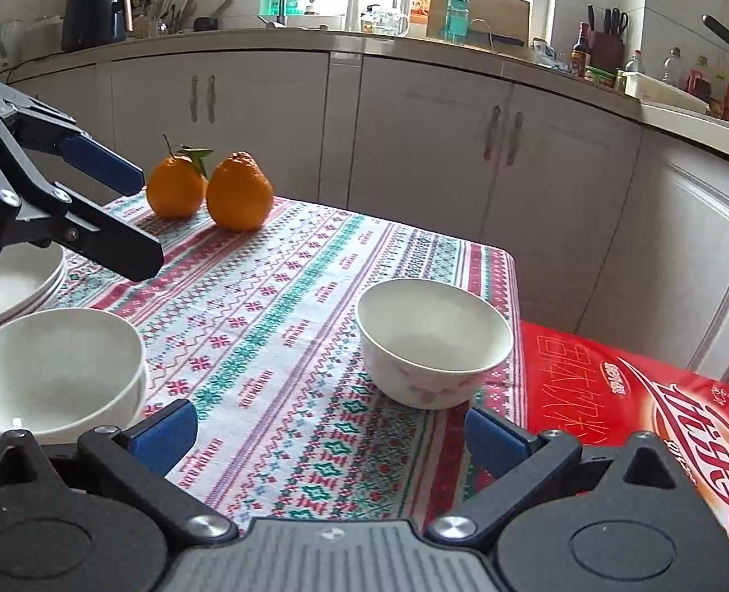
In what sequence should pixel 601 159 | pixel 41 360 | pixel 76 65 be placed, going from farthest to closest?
pixel 76 65 > pixel 601 159 > pixel 41 360

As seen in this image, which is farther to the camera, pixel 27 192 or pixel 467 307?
pixel 467 307

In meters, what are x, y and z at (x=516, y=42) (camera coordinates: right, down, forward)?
(0.533, -0.864, 1.165)

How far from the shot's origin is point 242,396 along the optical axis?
265mm

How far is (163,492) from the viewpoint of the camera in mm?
62

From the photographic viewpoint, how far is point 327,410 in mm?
267

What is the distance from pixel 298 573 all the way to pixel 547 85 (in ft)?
3.517

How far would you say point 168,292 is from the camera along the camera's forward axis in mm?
355

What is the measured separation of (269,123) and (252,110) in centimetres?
6.4

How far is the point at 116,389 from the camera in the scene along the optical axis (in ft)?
0.692

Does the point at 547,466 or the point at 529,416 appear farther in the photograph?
the point at 529,416

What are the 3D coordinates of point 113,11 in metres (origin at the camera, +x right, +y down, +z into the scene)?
(-0.840, -1.009, 0.999)

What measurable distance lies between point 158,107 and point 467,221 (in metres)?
0.989

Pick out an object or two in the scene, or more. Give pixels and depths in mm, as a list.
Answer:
- lone bowl (433, 343): 321 mm
- tablecloth (290, 317): 350 mm

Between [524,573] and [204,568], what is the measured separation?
0.136ft

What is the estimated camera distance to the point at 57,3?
3.945 ft

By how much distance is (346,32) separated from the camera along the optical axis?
88.5 centimetres

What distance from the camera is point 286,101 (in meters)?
1.026
